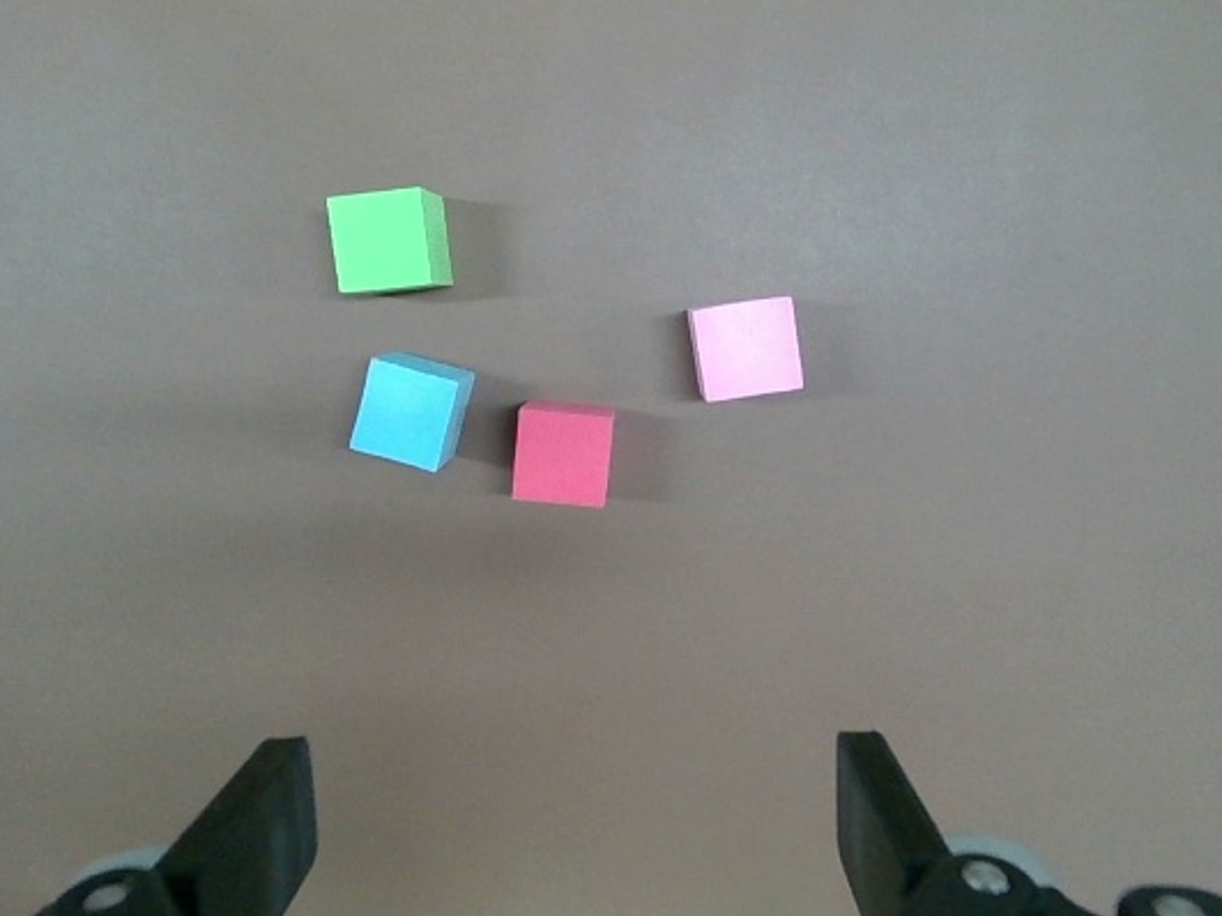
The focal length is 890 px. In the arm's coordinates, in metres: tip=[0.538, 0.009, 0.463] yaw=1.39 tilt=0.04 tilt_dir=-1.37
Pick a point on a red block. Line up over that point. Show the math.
Red block: at (562, 463)
Spot straight below the gripper: (640, 420)
Gap right in the image: about -0.049 m
Gap up in the image: about -0.020 m
Image right, in the arm's axes = (cos(yaw), sin(yaw)) = (cos(1.39), sin(1.39)) = (0.180, 0.984)
Image up, in the arm's axes = (-sin(yaw), cos(yaw)) = (-0.984, 0.180)
Move = gap right * image right + gap up * image up = -0.049 * (0.180, 0.984) + (-0.020) * (-0.984, 0.180) = (0.011, -0.052) m
New position = tip + move = (0.538, 0.009) + (0.011, -0.052) = (0.549, -0.043) m
Distance to move = sqrt(0.011^2 + (-0.052)^2) = 0.053 m
Lined up to begin with (within 0.02 m)? 0.053 >= 0.02, so no
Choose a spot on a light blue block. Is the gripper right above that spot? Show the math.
Light blue block: at (413, 406)
Spot straight below the gripper: (640, 420)
Gap right in the image: about -0.143 m
Gap up in the image: about 0.017 m
Image right, in the arm's axes = (cos(yaw), sin(yaw)) = (cos(1.39), sin(1.39)) = (0.180, 0.984)
Image up, in the arm's axes = (-sin(yaw), cos(yaw)) = (-0.984, 0.180)
Move = gap right * image right + gap up * image up = -0.143 * (0.180, 0.984) + 0.017 * (-0.984, 0.180) = (-0.042, -0.138) m
New position = tip + move = (0.538, 0.009) + (-0.042, -0.138) = (0.496, -0.129) m
Distance to move = sqrt((-0.042)^2 + (-0.138)^2) = 0.144 m
Lined up (within 0.02 m)? 0.144 >= 0.02, so no
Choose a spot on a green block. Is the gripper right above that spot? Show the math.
Green block: at (387, 233)
Spot straight below the gripper: (640, 420)
Gap right in the image: about -0.154 m
Gap up in the image: about 0.125 m
Image right, in the arm's axes = (cos(yaw), sin(yaw)) = (cos(1.39), sin(1.39)) = (0.180, 0.984)
Image up, in the arm's axes = (-sin(yaw), cos(yaw)) = (-0.984, 0.180)
Move = gap right * image right + gap up * image up = -0.154 * (0.180, 0.984) + 0.125 * (-0.984, 0.180) = (-0.151, -0.129) m
New position = tip + move = (0.538, 0.009) + (-0.151, -0.129) = (0.387, -0.120) m
Distance to move = sqrt((-0.151)^2 + (-0.129)^2) = 0.199 m
Lined up (within 0.02 m)? 0.199 >= 0.02, so no
